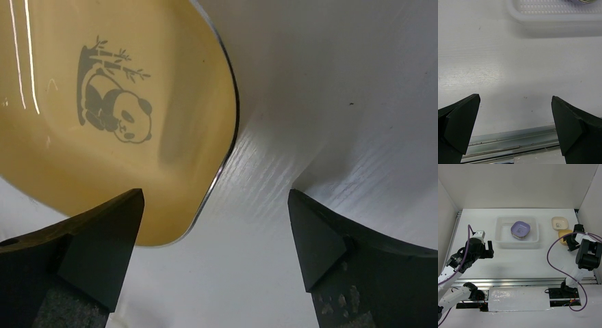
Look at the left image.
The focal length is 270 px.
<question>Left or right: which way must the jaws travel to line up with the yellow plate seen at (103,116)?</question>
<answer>left</answer>
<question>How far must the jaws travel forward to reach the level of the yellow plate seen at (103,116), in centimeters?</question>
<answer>4.0 cm</answer>
